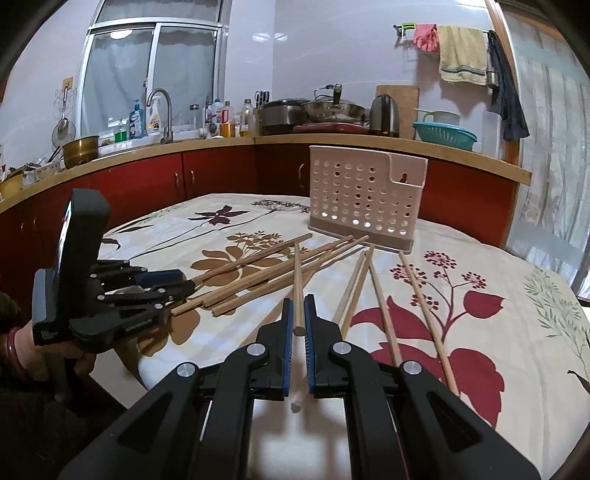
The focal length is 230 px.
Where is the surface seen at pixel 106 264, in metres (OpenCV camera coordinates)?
(-0.203, 0.016, 0.177)

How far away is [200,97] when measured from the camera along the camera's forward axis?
1349 millimetres

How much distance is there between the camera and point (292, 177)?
3.077 ft

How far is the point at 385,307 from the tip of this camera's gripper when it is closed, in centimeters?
11.8

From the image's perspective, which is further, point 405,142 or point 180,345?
point 405,142

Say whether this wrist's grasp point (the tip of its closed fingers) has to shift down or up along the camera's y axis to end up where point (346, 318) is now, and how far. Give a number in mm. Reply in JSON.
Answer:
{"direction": "down", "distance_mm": 27}

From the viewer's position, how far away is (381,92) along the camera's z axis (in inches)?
38.44

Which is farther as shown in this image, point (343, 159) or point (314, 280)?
point (343, 159)

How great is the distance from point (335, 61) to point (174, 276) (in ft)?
5.173

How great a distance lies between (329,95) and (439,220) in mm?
761

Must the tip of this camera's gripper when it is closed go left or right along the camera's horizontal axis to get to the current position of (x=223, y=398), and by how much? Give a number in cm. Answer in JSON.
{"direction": "left", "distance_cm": 2.2}

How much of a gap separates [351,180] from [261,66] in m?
1.785

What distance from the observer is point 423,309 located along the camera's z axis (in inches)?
8.13

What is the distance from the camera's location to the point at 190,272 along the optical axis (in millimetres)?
265

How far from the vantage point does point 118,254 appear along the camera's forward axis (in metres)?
0.309

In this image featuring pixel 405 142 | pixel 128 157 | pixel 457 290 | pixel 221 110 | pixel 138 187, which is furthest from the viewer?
pixel 221 110

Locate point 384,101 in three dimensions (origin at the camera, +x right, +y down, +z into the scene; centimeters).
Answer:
(38.0, -64.4, 78.0)

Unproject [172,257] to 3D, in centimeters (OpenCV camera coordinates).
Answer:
(-18.6, 1.2, 30.2)

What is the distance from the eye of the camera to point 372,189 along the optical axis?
1.026ft

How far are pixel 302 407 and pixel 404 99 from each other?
4.294 feet

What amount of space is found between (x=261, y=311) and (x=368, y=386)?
6.57 inches

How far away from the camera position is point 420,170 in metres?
0.299

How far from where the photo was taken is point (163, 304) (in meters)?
0.163

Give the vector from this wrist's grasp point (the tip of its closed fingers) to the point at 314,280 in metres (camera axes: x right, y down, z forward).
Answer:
(0.019, 0.000, 0.132)

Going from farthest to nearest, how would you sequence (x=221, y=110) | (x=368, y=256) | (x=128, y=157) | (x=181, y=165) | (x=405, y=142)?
(x=221, y=110) > (x=181, y=165) > (x=128, y=157) > (x=405, y=142) > (x=368, y=256)

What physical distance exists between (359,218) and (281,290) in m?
0.175

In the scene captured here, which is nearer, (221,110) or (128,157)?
(128,157)
